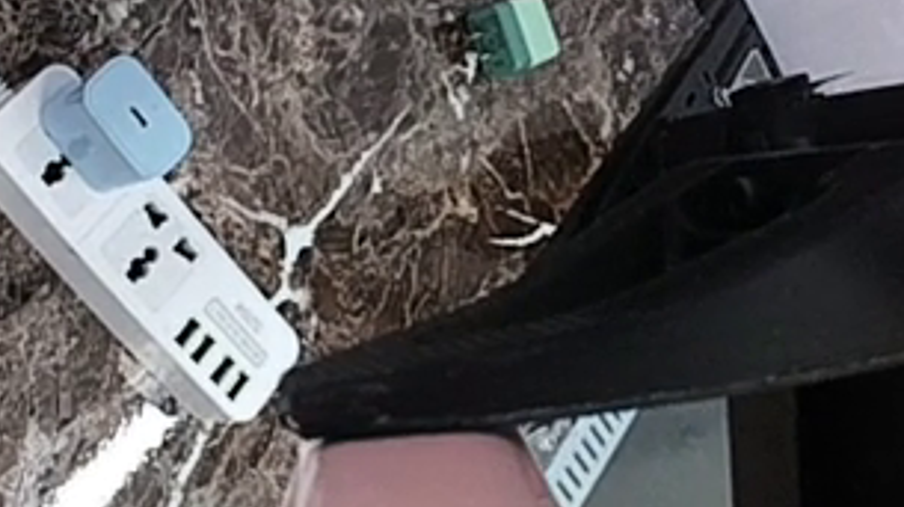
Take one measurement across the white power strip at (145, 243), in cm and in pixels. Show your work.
Physical size ≈ 5.5 cm
Edges: (82, 298), (187, 207)
Size in pixels = √((187 - 82)² + (298 - 207)²) = 139 px
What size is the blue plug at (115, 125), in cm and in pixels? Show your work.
Physical size ≈ 4.1 cm
Edges: (85, 83), (154, 179)
Size in pixels = √((154 - 85)² + (179 - 83)²) = 118 px
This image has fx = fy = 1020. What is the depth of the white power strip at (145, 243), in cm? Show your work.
Depth = focal length · physical size / size in pixels = 1020 · 5.5 / 139 = 40.4 cm
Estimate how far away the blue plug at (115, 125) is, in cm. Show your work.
Depth = focal length · physical size / size in pixels = 1020 · 4.1 / 118 = 35.4 cm
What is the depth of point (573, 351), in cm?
9.7
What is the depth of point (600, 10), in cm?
67.2
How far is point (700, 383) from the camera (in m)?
0.097
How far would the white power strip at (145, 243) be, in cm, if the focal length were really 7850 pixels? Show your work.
Depth = focal length · physical size / size in pixels = 7850 · 5.5 / 139 = 310.6 cm
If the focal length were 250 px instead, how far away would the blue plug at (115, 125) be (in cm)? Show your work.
Depth = focal length · physical size / size in pixels = 250 · 4.1 / 118 = 8.7 cm
